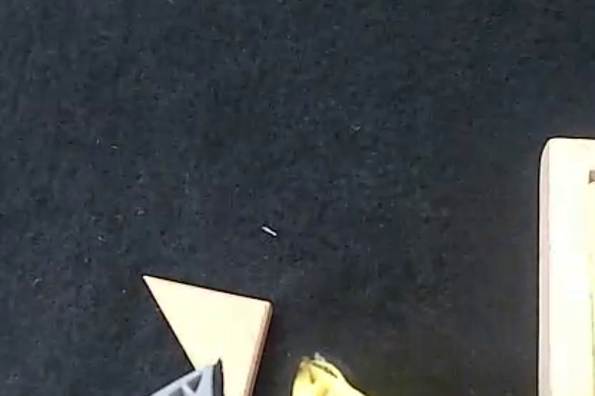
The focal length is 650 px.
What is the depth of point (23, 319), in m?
0.179
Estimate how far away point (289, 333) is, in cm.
16.6
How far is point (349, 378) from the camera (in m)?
0.160
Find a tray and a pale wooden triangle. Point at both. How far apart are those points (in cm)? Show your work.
Tray: at (561, 360), depth: about 15.2 cm
Pale wooden triangle: at (215, 330), depth: about 16.2 cm
Gap across the image: about 8.1 cm
Depth gap = 16.2 - 15.2 = 1.0 cm
Total distance = sqrt(gap across the image^2 + depth gap^2) = sqrt(8.1^2 + 1.0^2) = 8.2 cm
